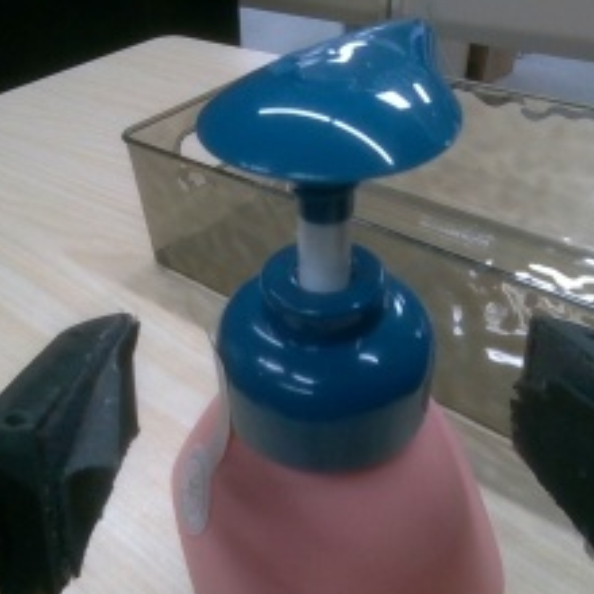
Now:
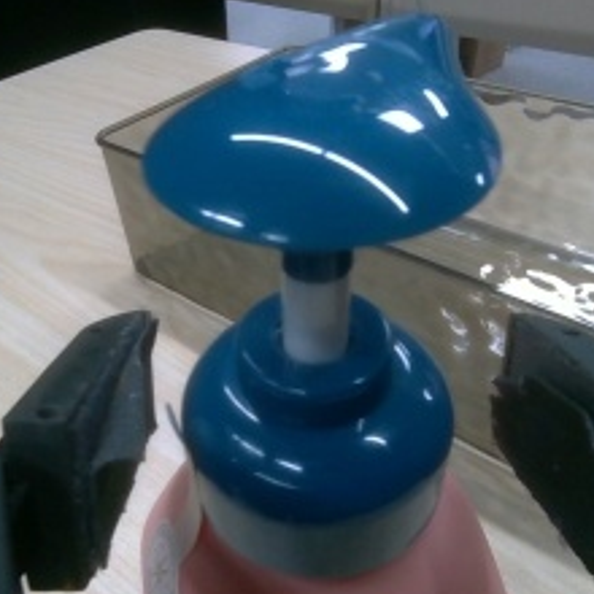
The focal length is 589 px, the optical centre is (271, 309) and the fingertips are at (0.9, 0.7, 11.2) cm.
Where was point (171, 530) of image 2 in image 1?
[202, 451]
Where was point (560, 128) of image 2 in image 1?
[556, 127]
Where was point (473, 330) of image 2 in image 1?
[471, 309]
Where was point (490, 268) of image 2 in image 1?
[492, 261]
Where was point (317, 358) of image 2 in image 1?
[325, 288]
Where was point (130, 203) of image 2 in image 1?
[154, 198]
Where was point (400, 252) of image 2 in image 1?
[405, 237]
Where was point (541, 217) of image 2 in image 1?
[540, 212]
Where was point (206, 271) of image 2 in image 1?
[223, 260]
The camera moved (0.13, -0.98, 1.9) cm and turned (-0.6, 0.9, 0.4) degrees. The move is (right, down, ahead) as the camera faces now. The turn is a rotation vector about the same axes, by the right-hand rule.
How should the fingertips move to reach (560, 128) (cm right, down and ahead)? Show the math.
Same point in image 1: (556, 127)
Lens distortion: small
Without the rotation = (556, 127) rotated by (0.6, -0.9, -0.4) degrees = (544, 120)
Disparity in x = 544 - 560 = -16 px
Pixels from centre = 544 - 271 = 273 px
Depth = (focal length × move right - pixels from centre × move ahead) / disparity = (589 × 0.13 - 273 × 1.9) / (-16) = (76.57 - 518.7) / (-16) = -442.13 / (-16) = 27.6 cm
Right of the camera = (x - centre x) × depth / focal length = (560 - 271) × 27.6 / 589 = 13.5 cm
Down from the camera = (y - centre y) × depth / focal length = (128 - 309) × 27.6 / 589 = -8.5 cm
From the fingertips = (right, down, depth) - fingertips = (13.5, -8.5, 27.6) - (0.9, 0.7, 11.2) = (12.6, -9.2, 16.4) cm
Would the fingertips close on that exact spot? no
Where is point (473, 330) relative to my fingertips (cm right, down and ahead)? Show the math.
Same point in image 1: (471, 309)
Lens distortion: small
Without the rotation = (471, 309) rotated by (0.6, -0.9, -0.4) degrees = (461, 301)
Disparity in y = 301 - 330 = -29 px
Pixels from centre = 301 - 309 = -8 px
Depth = (focal length × move down - pixels from centre × move ahead) / disparity = (589 × (-0.98) - (-8) × 1.9) / (-29) = (-577.22 - (-15.2)) / (-29) = -562.02 / (-29) = 19.4 cm
Right of the camera = (x - centre x) × depth / focal length = (473 - 271) × 19.4 / 589 = 6.7 cm
Down from the camera = (y - centre y) × depth / focal length = (330 - 309) × 19.4 / 589 = 0.7 cm
From the fingertips = (right, down, depth) - fingertips = (6.7, 0.7, 19.4) - (0.9, 0.7, 11.2) = (5.8, 0.0, 8.2) cm
Would the fingertips close on that exact spot? no
